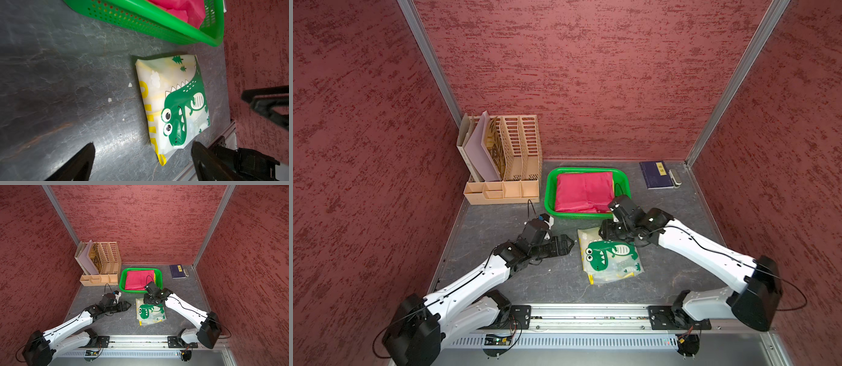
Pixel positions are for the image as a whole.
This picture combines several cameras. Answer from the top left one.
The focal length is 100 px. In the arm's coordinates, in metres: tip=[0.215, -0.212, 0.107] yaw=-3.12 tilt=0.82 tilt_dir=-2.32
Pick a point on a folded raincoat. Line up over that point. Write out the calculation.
Folded raincoat: pixel (172, 106)
Where the gripper would land: (108, 125)
Offset right in the image ~ 0.125 m
Offset up in the image ~ 0.026 m
Image right, in the arm's axes = (cos(yaw), sin(yaw)) = (cos(-3.12), sin(-3.12)) = (-1.000, -0.022)
Image up, in the arm's axes = (-sin(yaw), cos(yaw)) = (0.022, -1.000)
Move = offset right * image right + offset up * image up = 0.125 * (-1.000, -0.022) + 0.026 * (0.022, -1.000) = (-0.124, -0.029) m
Target = tip + move = (0.215, -0.212) + (-0.124, -0.029) = (0.091, -0.241) m
Length of the move = sqrt((-0.124)**2 + (-0.029)**2) = 0.127 m
Lined up before the move (within 0.02 m)? 0.127 >= 0.02, so no
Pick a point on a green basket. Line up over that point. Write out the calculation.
Green basket: pixel (141, 21)
Where the gripper would land: (108, 125)
Offset right in the image ~ 0.032 m
Offset up in the image ~ 0.160 m
Image right, in the arm's axes = (cos(yaw), sin(yaw)) = (cos(-3.12), sin(-3.12)) = (-1.000, -0.022)
Image up, in the arm's axes = (-sin(yaw), cos(yaw)) = (0.022, -1.000)
Move = offset right * image right + offset up * image up = 0.032 * (-1.000, -0.022) + 0.160 * (0.022, -1.000) = (-0.028, -0.161) m
Target = tip + move = (0.215, -0.212) + (-0.028, -0.161) = (0.187, -0.373) m
Length of the move = sqrt((-0.028)**2 + (-0.161)**2) = 0.163 m
Lined up before the move (within 0.02 m)? 0.163 >= 0.02, so no
